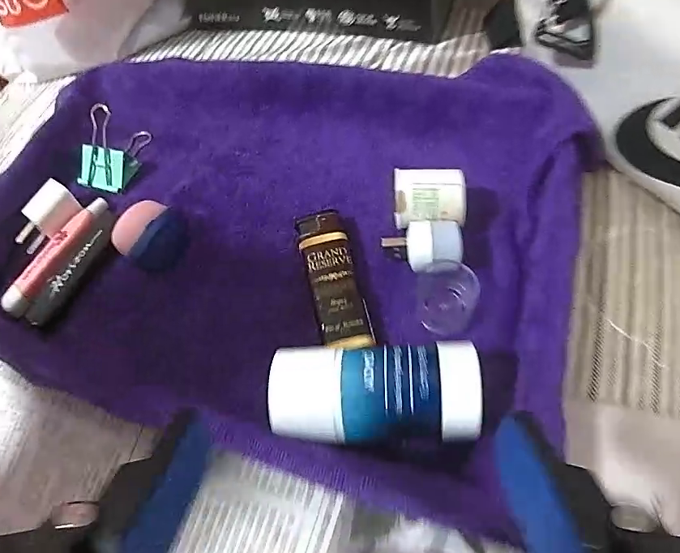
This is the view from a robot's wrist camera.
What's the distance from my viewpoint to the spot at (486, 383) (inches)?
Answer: about 7.7 in
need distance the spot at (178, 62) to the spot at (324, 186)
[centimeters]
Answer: about 14.3 cm
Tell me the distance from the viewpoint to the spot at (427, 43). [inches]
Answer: about 13.4 in
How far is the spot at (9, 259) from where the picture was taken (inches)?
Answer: about 10.5 in
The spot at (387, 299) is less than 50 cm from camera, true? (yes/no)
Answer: yes
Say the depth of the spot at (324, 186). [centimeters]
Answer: about 26.7 cm
